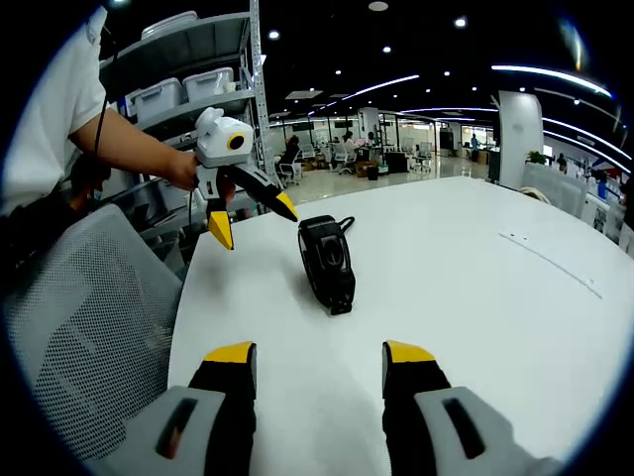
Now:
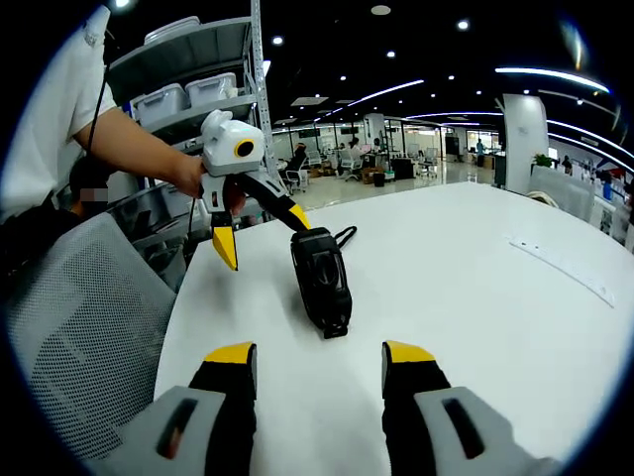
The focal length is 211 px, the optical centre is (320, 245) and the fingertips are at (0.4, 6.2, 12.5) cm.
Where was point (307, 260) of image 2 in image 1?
[316, 243]
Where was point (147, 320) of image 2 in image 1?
[155, 308]
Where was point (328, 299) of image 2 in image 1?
[334, 280]
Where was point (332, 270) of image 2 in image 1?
[338, 252]
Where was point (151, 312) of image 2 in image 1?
[159, 301]
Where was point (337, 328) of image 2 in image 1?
[343, 305]
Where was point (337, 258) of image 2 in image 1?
[342, 242]
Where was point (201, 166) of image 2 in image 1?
[195, 159]
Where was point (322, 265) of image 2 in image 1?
[330, 248]
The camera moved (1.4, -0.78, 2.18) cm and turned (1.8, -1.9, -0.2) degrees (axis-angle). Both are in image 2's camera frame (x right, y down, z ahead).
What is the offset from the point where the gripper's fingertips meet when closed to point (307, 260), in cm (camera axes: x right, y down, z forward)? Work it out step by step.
In image 1: (316, 243)
Lens distortion: small
With the camera's turn undone = (316, 243) rotated by (-1.8, 1.9, 0.2) degrees = (323, 250)
Shift in x = 323 - 307 = 16 px
Pixels from centre = 323 - 320 = 3 px
Depth = (focal length × move right - pixels from centre × move ahead) / shift = (211 × 1.4 - 3 × 2.18) / 16 = (295.4 - 6.54) / 16 = 288.86 / 16 = 18.1 cm
Right of the camera = (x - centre x) × depth / focal length = (307 - 320) × 18.1 / 211 = -1.1 cm
Down from the camera = (y - centre y) × depth / focal length = (260 - 245) × 18.1 / 211 = 1.3 cm
Offset = (right, down, depth) - fingertips = (-1.1, 1.3, 18.1) - (0.4, 6.2, 12.5) = (-1.5, -4.9, 5.6) cm
Would the fingertips close on that exact spot? no
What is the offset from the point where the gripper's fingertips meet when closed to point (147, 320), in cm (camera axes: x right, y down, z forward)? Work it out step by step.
In image 1: (155, 308)
Lens distortion: too large to triangulate
Depth by eye ≈ 20.2 cm
Right of the camera ≈ -23.8 cm
Down from the camera ≈ 10.3 cm
Offset = (right, down, depth) - fingertips = (-23.8, 10.3, 20.2) - (0.4, 6.2, 12.5) = (-24.2, 4.1, 7.7) cm
Would the fingertips close on that exact spot? no
